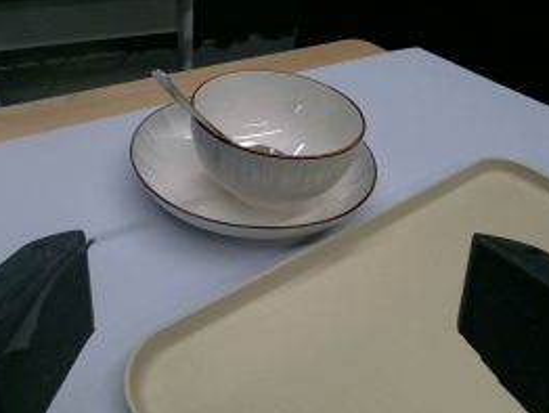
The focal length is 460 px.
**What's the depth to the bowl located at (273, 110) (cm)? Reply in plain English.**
The bowl located at (273, 110) has a depth from the camera of 34.3 centimeters.

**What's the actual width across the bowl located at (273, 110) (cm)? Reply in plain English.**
The real-world width of the bowl located at (273, 110) is close to 11.0 centimeters.

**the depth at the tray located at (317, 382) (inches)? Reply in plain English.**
Looking through the camera, the tray located at (317, 382) is about 9.2 inches away.

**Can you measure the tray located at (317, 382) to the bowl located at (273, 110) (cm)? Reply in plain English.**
Going straight from the tray located at (317, 382) to the bowl located at (273, 110) covers 20.2 centimeters.

